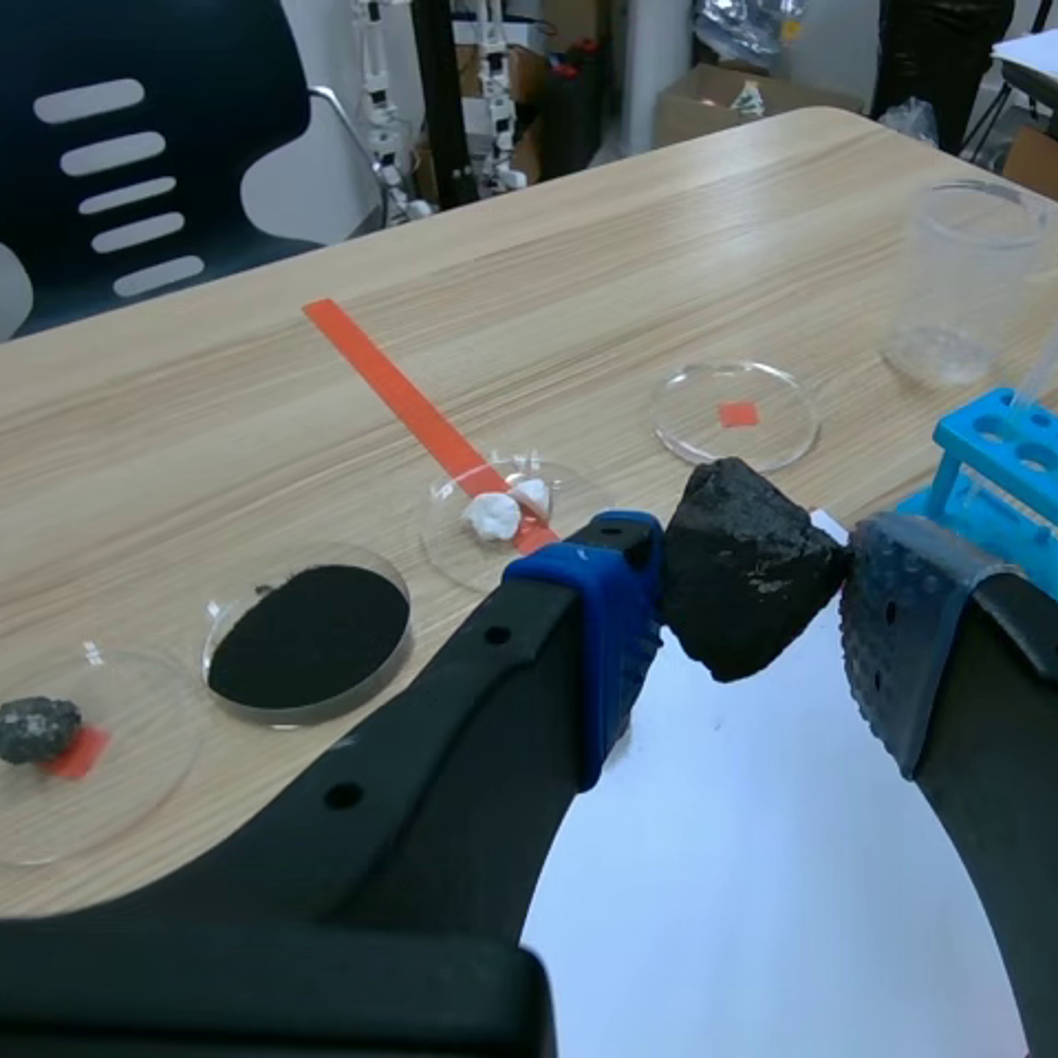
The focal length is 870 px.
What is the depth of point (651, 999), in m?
0.27
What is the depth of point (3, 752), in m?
0.31
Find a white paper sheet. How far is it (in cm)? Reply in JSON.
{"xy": [1054, 54], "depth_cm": 100.4}
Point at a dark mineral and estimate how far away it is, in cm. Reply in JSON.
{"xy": [750, 567], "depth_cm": 13.7}
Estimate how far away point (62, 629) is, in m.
0.36
